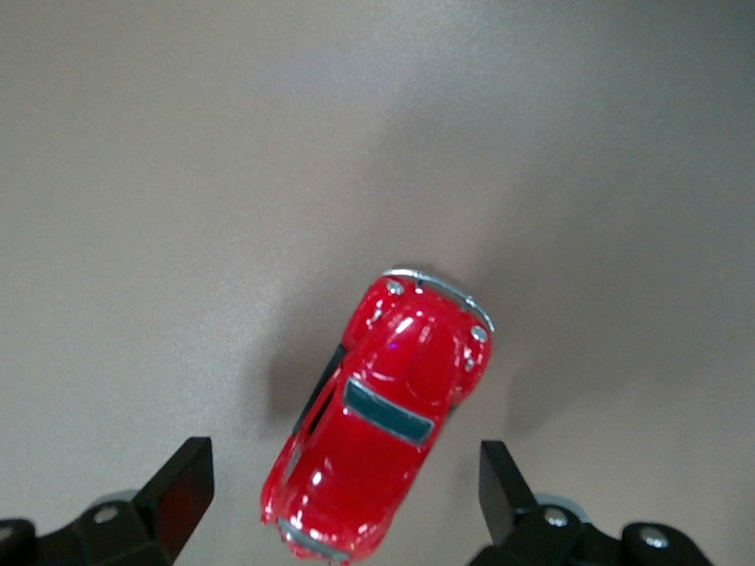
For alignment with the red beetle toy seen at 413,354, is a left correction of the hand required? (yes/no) No
